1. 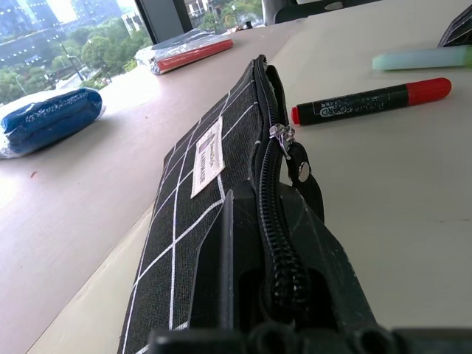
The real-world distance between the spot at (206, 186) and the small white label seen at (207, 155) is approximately 0.027 metres.
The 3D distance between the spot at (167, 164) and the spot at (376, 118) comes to 0.175 metres.
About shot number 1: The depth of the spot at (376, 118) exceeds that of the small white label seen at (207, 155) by 0.070 metres.
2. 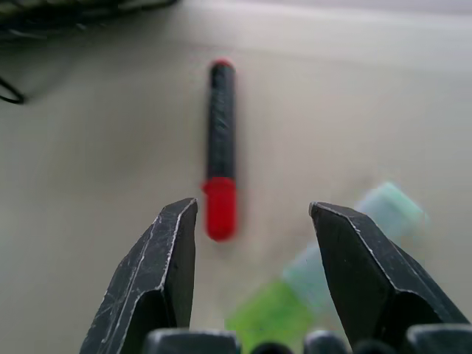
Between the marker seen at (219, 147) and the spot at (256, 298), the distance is 0.082 metres.
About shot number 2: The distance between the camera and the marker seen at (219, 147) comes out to 0.168 metres.
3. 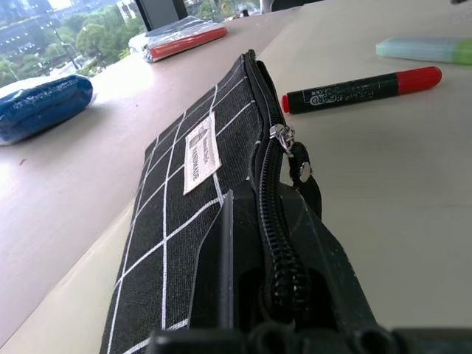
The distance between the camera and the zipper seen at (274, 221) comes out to 0.070 metres.
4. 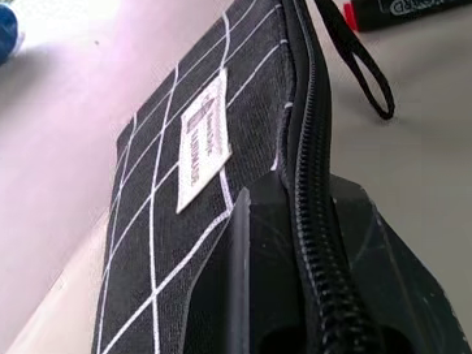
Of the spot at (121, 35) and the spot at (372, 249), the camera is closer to the spot at (372, 249).
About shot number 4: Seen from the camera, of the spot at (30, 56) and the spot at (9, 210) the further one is the spot at (30, 56).
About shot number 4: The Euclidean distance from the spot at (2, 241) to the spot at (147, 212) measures 0.119 metres.
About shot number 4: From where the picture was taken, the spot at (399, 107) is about 0.214 metres away.
